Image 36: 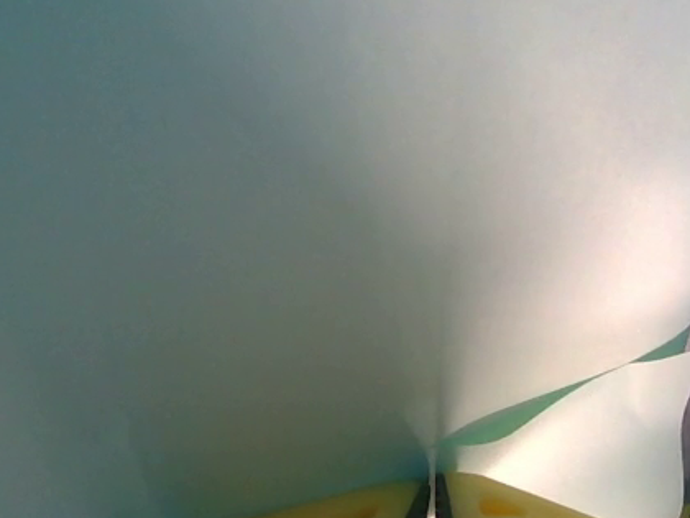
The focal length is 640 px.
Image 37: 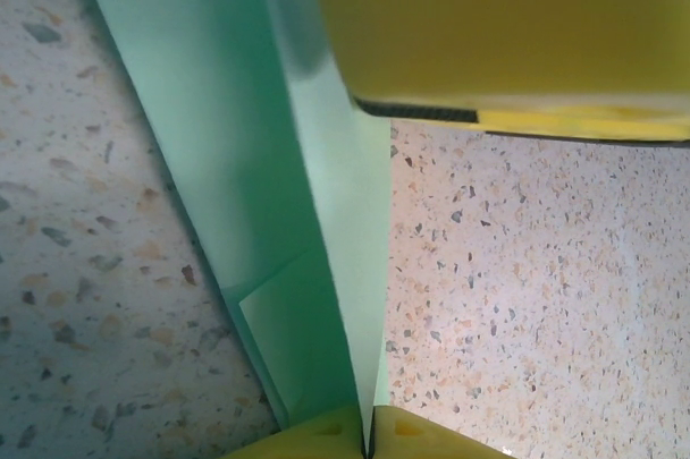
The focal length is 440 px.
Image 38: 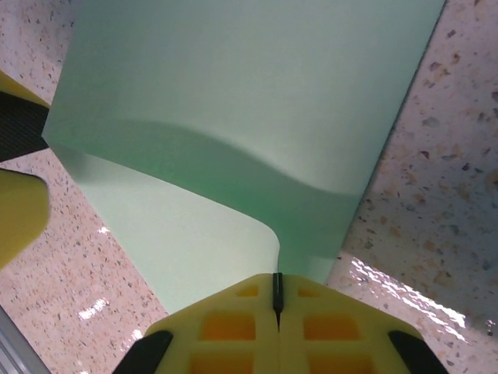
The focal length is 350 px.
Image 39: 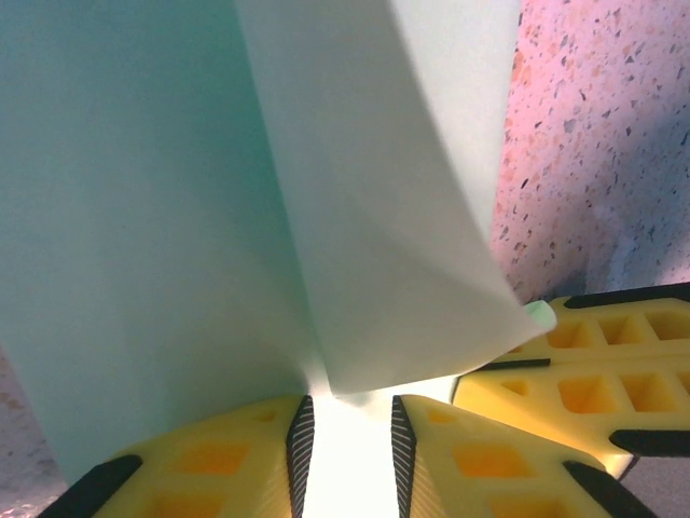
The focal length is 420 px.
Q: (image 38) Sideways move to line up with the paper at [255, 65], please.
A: Relative to the jaws, the side-to-side position of the paper at [255, 65] is 0.007 metres left.
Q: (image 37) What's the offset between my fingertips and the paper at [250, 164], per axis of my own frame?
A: Expressed in the hand's own frame, the displacement to the paper at [250, 164] is 0.024 metres left, 0.051 metres up and 0.018 metres forward.
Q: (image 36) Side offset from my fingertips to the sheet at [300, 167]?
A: The TCP must translate sideways to align with the sheet at [300, 167], by 0.011 metres left.
